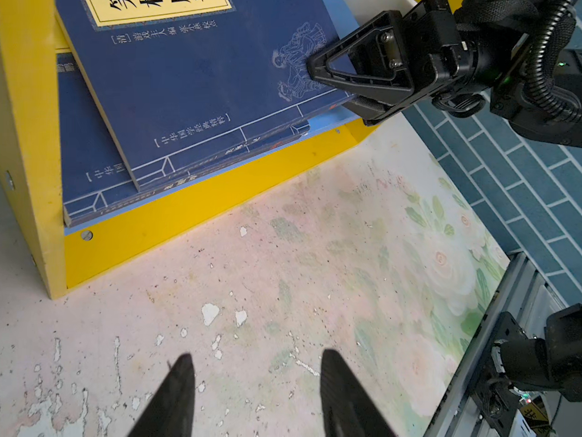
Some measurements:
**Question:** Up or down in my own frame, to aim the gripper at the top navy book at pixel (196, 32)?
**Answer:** Up.

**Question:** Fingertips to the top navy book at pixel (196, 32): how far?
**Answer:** Roughly 0.18 m.

